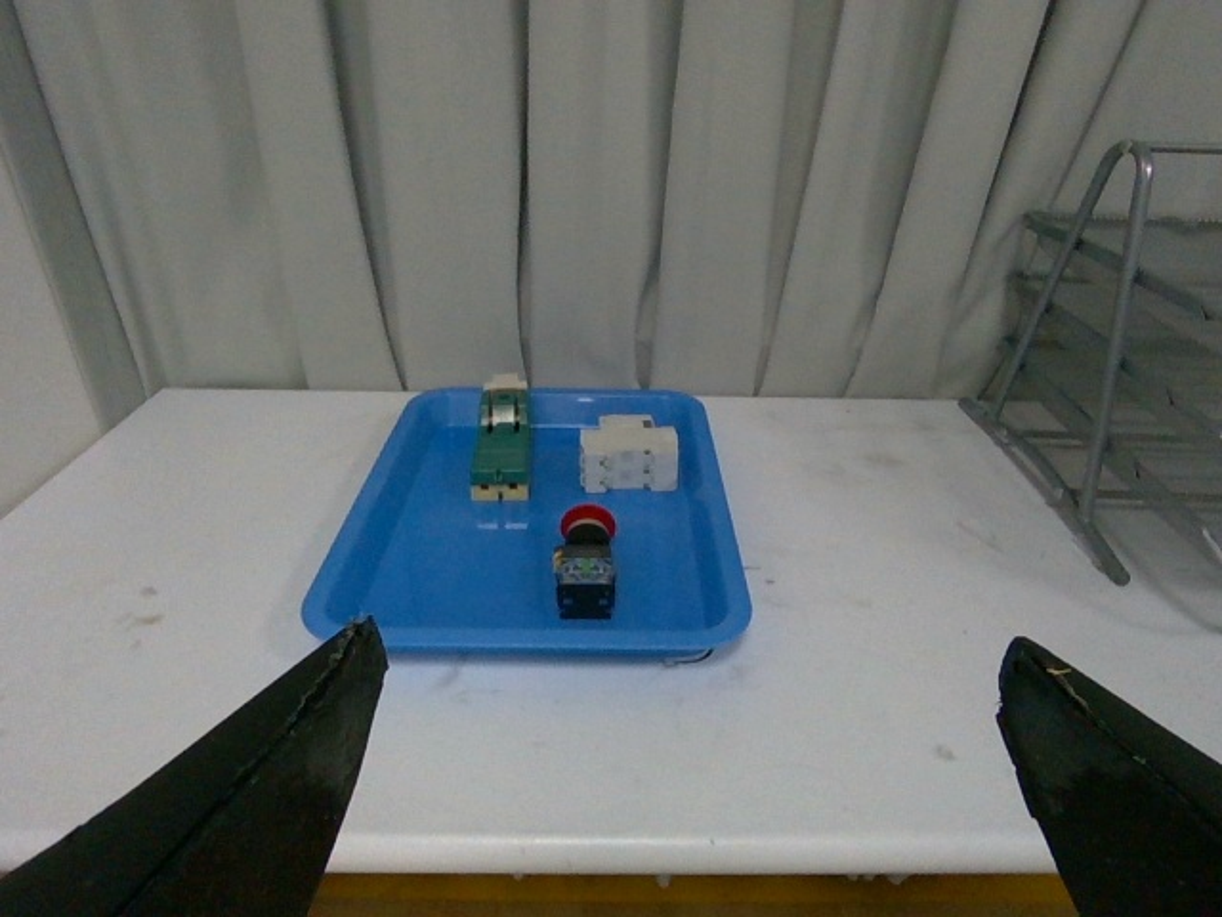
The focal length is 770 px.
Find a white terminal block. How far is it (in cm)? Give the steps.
Location: (631, 453)
Edge pixels: (581, 453), (676, 453)
Span in pixels = 676 - 581 = 95 px
Physical span ~ 7.4 cm
Depth = focal length * physical span / span in pixels = 770 * 7.4 / 95 = 60.0 cm
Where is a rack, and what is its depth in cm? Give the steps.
Location: (1100, 402)
Edge pixels: (1091, 182), (1091, 554)
Span in pixels = 554 - 182 = 372 px
Physical span ~ 27.9 cm
Depth = focal length * physical span / span in pixels = 770 * 27.9 / 372 = 57.8 cm
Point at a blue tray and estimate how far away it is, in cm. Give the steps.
Location: (447, 568)
Edge pixels: (346, 518), (729, 524)
Span in pixels = sqrt((729 - 346)**2 + (524 - 518)**2) = 383 px
Physical span ~ 26.2 cm
Depth = focal length * physical span / span in pixels = 770 * 26.2 / 383 = 52.7 cm
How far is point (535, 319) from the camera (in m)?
0.709
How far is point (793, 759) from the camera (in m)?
0.398
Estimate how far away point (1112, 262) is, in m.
0.552
